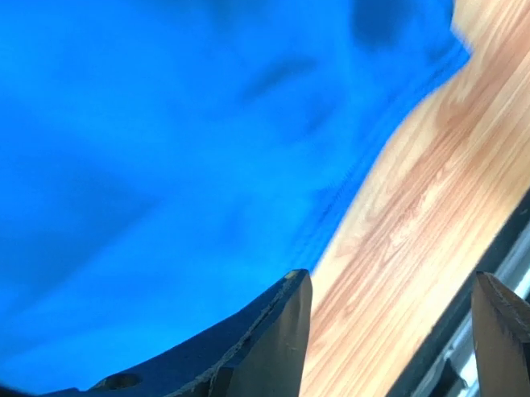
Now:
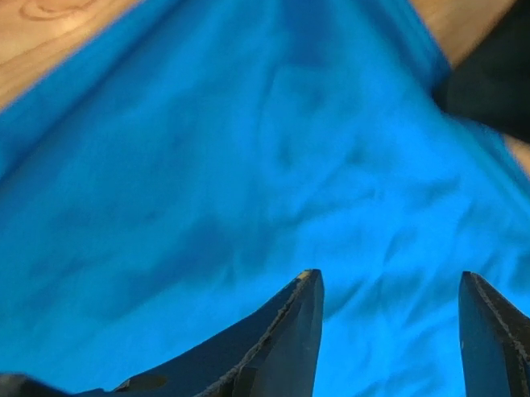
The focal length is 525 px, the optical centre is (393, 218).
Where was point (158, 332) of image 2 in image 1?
out of view
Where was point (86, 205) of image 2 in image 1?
out of view
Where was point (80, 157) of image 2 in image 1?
out of view
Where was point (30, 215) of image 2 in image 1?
out of view
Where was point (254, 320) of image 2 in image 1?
on the gripper
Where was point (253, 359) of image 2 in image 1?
on the gripper
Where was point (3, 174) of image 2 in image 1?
out of view
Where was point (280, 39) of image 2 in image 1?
out of view
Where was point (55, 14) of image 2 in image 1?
out of view
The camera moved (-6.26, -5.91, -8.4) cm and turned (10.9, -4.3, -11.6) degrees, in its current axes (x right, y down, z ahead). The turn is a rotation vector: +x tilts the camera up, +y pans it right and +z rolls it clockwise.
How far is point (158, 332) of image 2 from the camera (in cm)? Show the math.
Same point in image 1: out of view, so can't triangulate
Estimated depth ~ 21.5 cm
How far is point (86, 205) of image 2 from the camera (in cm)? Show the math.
Same point in image 1: out of view, so can't triangulate
Estimated depth ~ 19.3 cm
